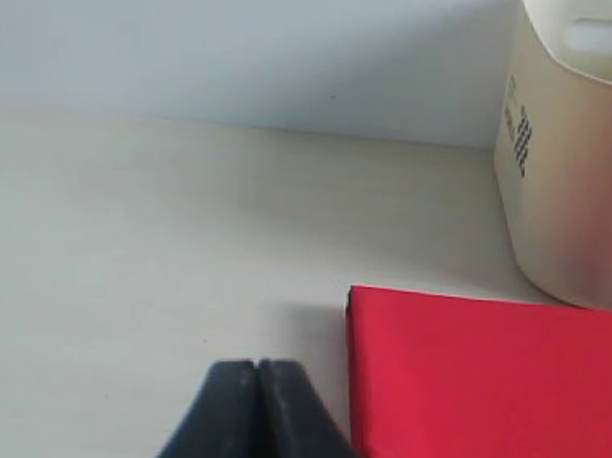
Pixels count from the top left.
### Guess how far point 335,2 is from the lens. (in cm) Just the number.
61.7

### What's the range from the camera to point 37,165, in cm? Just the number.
59.0

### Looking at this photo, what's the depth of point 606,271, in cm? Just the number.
46.8

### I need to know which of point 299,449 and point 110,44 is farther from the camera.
point 110,44

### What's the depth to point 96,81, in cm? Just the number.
66.8

